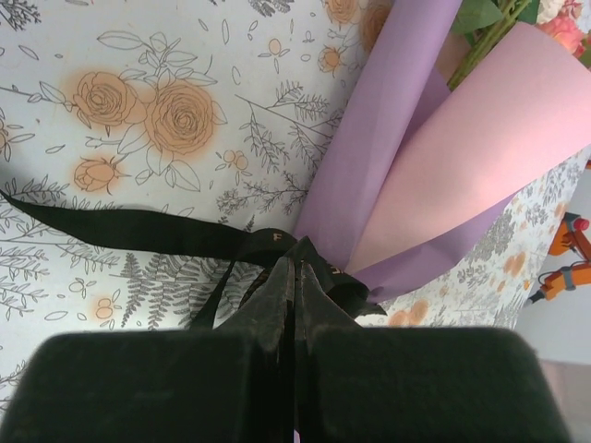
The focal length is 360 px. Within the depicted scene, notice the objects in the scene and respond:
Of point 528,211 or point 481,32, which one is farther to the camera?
point 528,211

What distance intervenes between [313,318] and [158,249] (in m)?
0.17

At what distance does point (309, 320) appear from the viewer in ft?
0.27

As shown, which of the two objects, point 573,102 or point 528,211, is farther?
point 528,211

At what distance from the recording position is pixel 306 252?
0.25 m

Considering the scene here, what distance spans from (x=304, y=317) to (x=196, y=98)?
0.553 ft

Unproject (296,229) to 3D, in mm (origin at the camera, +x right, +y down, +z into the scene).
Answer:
(4, 5, 279)

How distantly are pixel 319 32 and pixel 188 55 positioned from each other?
97 millimetres

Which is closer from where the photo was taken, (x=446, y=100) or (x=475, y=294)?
(x=446, y=100)

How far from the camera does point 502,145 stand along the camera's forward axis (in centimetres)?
22.4

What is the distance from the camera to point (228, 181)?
0.24m

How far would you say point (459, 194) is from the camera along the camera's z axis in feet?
0.79

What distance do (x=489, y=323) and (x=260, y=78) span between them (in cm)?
58.1

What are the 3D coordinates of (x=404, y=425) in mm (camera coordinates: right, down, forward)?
(9, 16, 29)

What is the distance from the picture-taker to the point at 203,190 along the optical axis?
233mm

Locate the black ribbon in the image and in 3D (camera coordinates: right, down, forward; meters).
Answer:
[128,226], at (-0.095, 0.003, 0.210)

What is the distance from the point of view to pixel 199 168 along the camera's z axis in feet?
0.74

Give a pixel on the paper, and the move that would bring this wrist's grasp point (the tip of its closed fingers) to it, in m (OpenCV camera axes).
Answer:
(374, 148), offset (0.054, -0.068, 0.093)

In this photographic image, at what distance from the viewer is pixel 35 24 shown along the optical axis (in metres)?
0.16
